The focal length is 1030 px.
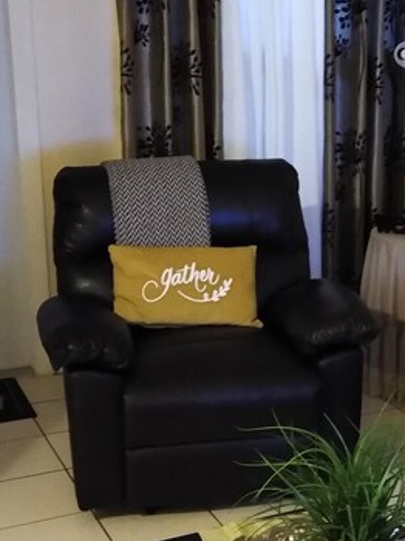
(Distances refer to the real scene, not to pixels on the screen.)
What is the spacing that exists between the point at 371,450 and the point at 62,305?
1737 mm

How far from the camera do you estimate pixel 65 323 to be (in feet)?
9.87

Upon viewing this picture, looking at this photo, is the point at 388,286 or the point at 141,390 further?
the point at 388,286

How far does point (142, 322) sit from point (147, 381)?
1.39 ft

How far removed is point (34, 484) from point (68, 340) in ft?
2.20

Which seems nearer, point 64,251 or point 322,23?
point 64,251

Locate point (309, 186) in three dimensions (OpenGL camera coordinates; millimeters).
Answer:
(460, 359, -4421)

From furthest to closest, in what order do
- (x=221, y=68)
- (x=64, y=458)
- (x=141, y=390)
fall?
(x=221, y=68)
(x=64, y=458)
(x=141, y=390)

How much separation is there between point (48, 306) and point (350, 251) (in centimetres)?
169

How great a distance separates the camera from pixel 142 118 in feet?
13.4

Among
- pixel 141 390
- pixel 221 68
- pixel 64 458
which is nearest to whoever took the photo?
pixel 141 390

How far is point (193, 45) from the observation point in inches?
160

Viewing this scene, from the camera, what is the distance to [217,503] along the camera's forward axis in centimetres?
312

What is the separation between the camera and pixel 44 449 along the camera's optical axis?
142 inches

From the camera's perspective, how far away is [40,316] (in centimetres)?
326

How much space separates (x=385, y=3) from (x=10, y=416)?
229cm

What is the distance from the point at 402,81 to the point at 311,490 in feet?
10.1

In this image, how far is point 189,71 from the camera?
13.5ft

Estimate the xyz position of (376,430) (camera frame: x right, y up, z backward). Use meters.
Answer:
(0.30, -0.27, -1.74)

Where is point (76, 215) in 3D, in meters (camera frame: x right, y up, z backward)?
(-0.42, 0.18, -3.54)

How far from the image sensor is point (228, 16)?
4.15 meters

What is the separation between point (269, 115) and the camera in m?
4.29

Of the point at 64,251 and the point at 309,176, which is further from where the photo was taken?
the point at 309,176
